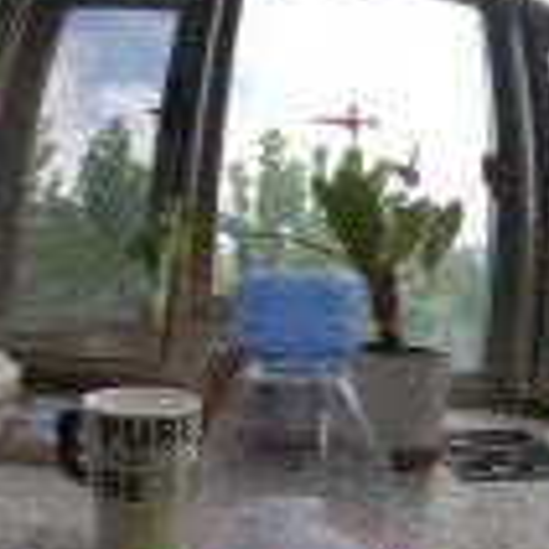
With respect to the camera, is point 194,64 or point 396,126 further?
point 396,126

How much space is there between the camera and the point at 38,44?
97.0 cm

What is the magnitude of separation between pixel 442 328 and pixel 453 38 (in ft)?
2.518

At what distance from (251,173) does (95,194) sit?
0.346 metres

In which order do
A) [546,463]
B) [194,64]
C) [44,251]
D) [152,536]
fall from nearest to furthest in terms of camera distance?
[152,536] < [546,463] < [194,64] < [44,251]

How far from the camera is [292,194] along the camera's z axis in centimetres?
97.2

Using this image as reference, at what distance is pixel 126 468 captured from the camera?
27.5 centimetres

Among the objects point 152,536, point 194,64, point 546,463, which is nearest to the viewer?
point 152,536

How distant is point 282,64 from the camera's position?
98.6cm

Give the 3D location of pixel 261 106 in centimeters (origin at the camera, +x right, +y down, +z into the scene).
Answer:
(-3.0, -38.7, 97.9)

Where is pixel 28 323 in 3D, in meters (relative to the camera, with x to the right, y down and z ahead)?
(-0.568, 0.086, 0.936)

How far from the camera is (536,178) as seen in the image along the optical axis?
890mm

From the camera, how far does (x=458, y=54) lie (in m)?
1.005

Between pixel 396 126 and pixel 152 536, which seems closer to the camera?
pixel 152 536

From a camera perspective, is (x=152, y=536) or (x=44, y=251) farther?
(x=44, y=251)

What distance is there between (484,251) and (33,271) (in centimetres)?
103.8

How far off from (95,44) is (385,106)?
2.372ft

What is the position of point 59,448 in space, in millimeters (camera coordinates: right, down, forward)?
(-187, 139, 336)

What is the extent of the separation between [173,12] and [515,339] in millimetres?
1133

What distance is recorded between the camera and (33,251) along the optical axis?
0.946 meters

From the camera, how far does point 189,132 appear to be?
870mm

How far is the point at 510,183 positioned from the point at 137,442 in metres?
0.998

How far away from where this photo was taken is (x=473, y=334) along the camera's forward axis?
974mm
